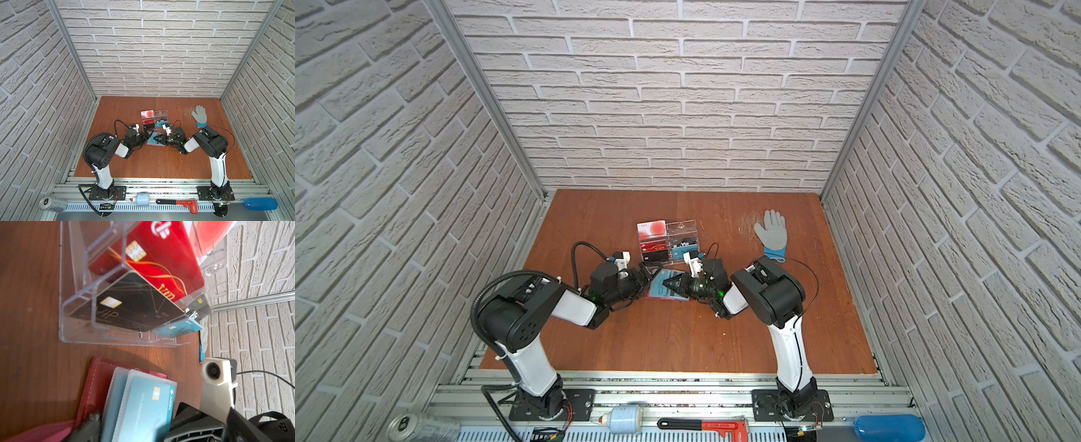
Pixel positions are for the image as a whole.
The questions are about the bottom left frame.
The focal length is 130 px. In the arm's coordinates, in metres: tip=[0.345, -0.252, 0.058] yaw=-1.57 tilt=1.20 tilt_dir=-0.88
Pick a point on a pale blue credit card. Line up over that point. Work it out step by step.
Pale blue credit card: at (149, 408)
Spot straight below the gripper: (114, 408)
Gap right in the image ≈ 0.000 m
Gap up in the image ≈ 0.005 m
Image right, in the arm's axes = (cos(yaw), sin(yaw)) = (cos(-1.57), sin(-1.57)) = (0.001, -1.000)
Image up, in the arm's axes = (-sin(yaw), cos(yaw)) = (1.000, 0.001)
Move = gap right × image right + gap up × image up = 0.000 × (0.001, -1.000) + 0.005 × (1.000, 0.001) = (0.005, 0.000) m
Goal = tip + move = (0.345, -0.252) + (0.005, 0.000) = (0.350, -0.252) m
Distance to move = √(0.005² + 0.000²) = 0.005 m
Lined up before moving (within 0.02 m)? 0.005 < 0.02, so yes
